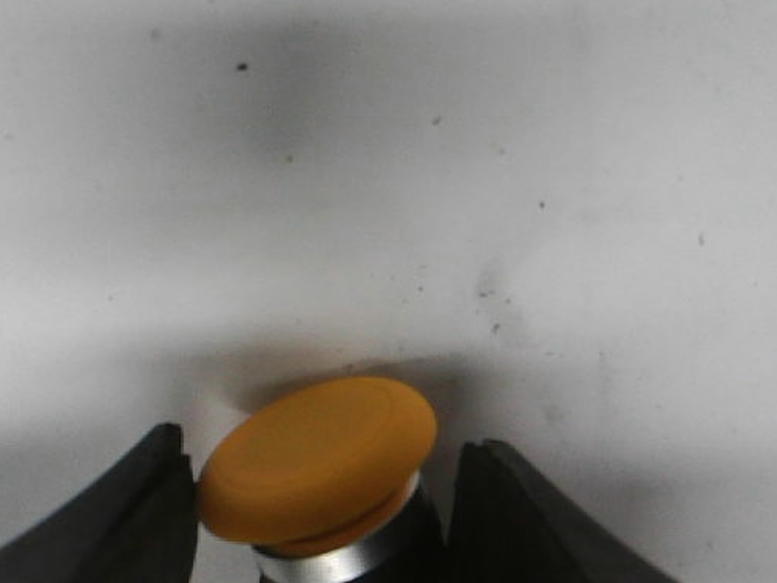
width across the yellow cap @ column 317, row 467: 3.9 cm
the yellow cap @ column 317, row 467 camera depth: 11.1 cm
